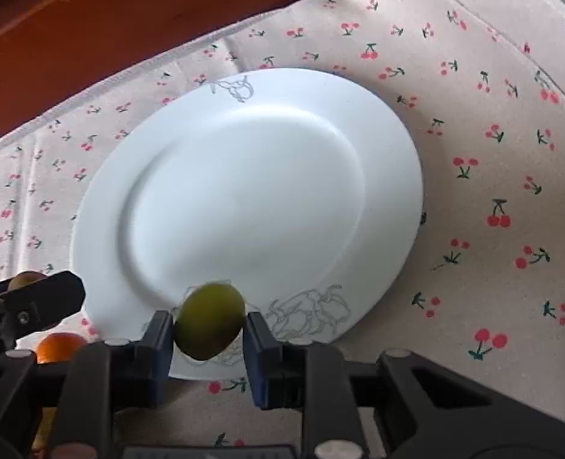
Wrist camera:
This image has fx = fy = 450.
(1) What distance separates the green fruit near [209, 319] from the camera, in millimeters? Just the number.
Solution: 138
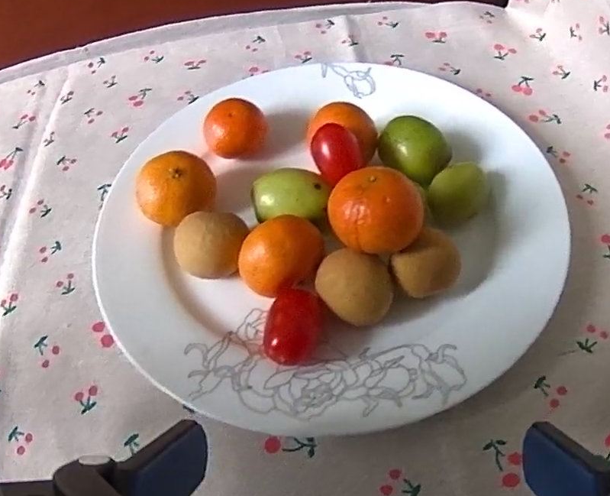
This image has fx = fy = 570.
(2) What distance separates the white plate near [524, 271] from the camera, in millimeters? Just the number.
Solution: 211
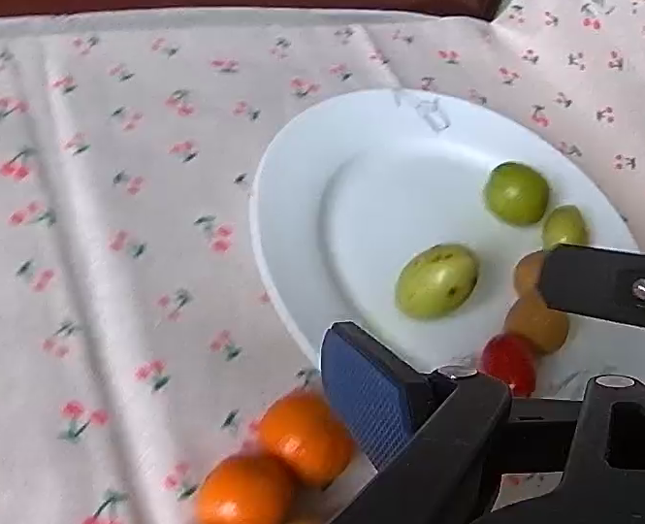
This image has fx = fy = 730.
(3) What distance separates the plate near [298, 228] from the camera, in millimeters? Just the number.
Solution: 299
